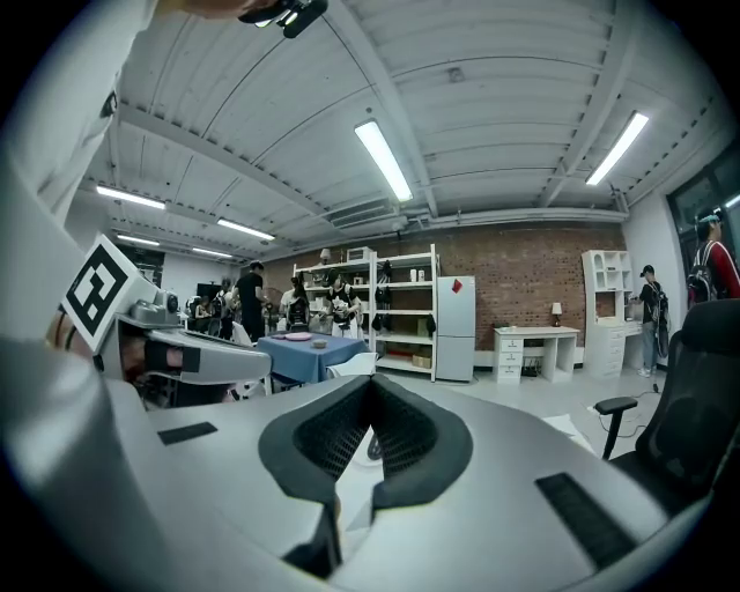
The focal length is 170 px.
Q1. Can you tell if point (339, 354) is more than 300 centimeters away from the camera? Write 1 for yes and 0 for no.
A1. 0

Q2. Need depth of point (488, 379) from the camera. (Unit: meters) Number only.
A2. 2.091

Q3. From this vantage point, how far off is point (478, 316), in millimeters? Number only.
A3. 2597

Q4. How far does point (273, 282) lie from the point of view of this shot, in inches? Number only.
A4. 209.2

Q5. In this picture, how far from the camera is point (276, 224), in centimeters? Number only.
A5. 371.1

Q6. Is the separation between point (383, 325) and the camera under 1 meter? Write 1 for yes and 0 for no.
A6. 0

